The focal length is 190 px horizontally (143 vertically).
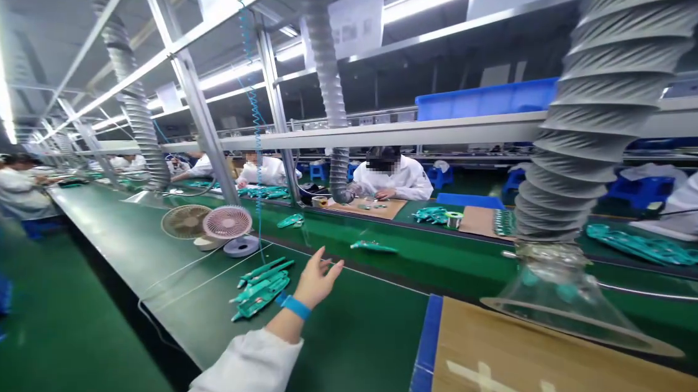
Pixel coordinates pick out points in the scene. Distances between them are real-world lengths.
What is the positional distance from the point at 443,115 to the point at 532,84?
0.15 metres

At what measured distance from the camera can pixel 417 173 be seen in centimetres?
122.6

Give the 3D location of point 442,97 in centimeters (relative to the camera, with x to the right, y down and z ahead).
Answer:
(19.3, -27.4, 40.8)

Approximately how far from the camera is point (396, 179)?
1249mm

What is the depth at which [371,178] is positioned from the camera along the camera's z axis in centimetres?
130.1

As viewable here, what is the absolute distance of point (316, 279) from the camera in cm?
35.5

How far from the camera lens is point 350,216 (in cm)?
95.2

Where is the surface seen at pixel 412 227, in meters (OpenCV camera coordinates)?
(0.261, 0.172, 0.824)

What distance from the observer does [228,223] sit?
0.59 metres

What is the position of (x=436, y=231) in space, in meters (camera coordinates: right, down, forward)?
(0.335, 0.183, 0.771)

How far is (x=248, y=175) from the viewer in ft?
6.14

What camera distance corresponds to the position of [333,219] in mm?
1021

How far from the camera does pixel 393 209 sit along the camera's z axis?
1015 mm

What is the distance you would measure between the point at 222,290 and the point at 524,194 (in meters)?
0.74
